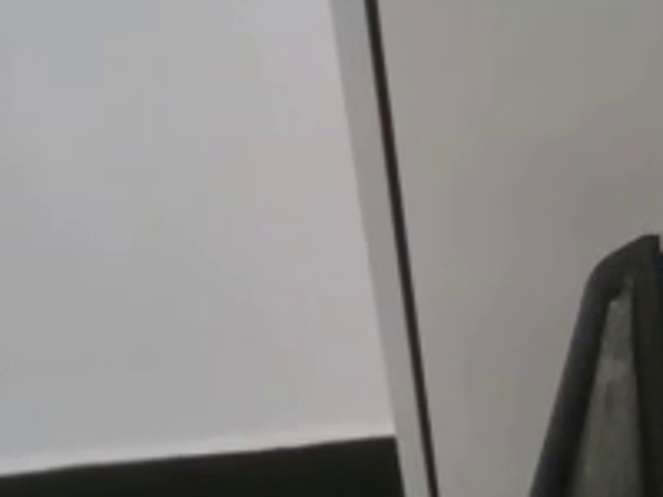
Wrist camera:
Estimate the distance from the camera to the spot at pixel (x=628, y=61). Use centimeters. Reply in plain English. Answer: Estimated at 26.1 centimeters.
I want to know how far the spot at pixel (x=542, y=110) is from the camera. Use centimeters. Reply in plain English. Answer: Depth: 26.9 centimeters.
closest to cam between the spot at pixel (x=21, y=180) and the spot at pixel (x=581, y=150)? Reply in plain English. Answer: The spot at pixel (x=581, y=150) is closer to the camera.
Determine whether the spot at pixel (x=362, y=14) or the spot at pixel (x=515, y=230) is closer to the camera. Reply in plain English. Answer: The spot at pixel (x=362, y=14), it seems.
So how far away from us is the spot at pixel (x=535, y=14) in this picture, in centimeters? Reply in plain English. Answer: Maybe 25.4 centimeters.
Give an estimate of the distance between the spot at pixel (x=362, y=14) and the spot at pixel (x=515, y=230). Use centimeters. Reply in plain English. Answer: ~7.3 centimeters
